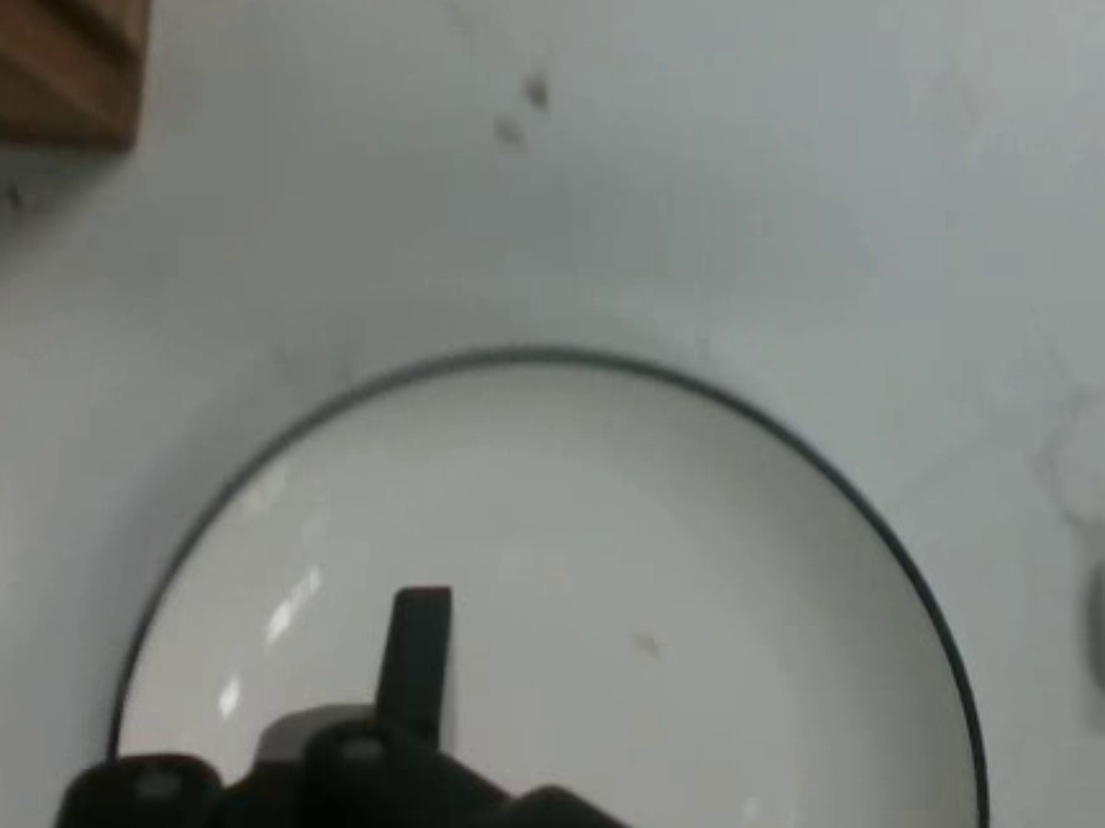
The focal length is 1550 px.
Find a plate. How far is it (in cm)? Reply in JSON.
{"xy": [698, 639], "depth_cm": 34.8}
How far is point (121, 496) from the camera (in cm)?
36.6
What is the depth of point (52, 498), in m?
0.367
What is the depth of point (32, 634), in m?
0.364
